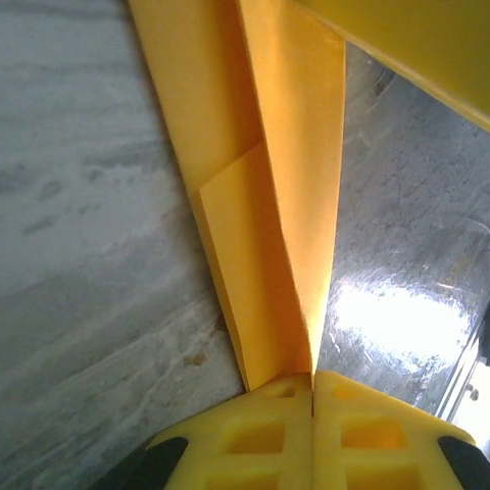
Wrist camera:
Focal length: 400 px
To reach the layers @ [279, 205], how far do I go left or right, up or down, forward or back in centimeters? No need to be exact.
left: 1 cm, up: 5 cm, back: 0 cm
